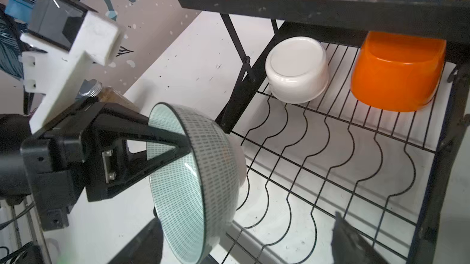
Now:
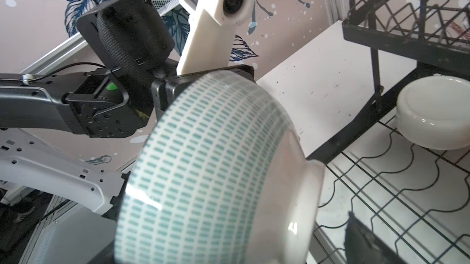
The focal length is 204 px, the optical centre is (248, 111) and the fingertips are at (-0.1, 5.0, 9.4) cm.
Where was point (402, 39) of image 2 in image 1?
out of view
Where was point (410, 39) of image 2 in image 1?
out of view
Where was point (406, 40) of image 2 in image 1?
out of view
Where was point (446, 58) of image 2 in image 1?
[263, 7]
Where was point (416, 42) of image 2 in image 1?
out of view
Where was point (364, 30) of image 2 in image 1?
out of view
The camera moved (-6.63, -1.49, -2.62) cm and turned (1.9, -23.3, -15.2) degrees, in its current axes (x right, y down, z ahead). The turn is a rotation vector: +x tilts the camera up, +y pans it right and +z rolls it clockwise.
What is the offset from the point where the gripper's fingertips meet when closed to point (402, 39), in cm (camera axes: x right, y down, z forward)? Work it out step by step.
In image 1: out of view, so can't triangulate
Depth ≈ 17.7 cm
Right of the camera ≈ 13.5 cm
Down from the camera ≈ -5.9 cm
Offset = (right, down, depth) − fingertips = (13.5, -5.9, 17.7) − (-0.1, 5.0, 9.4) = (13.6, -10.9, 8.3) cm
Between the fingers? no
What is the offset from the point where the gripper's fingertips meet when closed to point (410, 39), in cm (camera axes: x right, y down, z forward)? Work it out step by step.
In image 1: out of view, so can't triangulate
Depth ≈ 17.1 cm
Right of the camera ≈ 13.7 cm
Down from the camera ≈ -5.7 cm
Offset = (right, down, depth) − fingertips = (13.7, -5.7, 17.1) − (-0.1, 5.0, 9.4) = (13.8, -10.7, 7.7) cm
Between the fingers? no
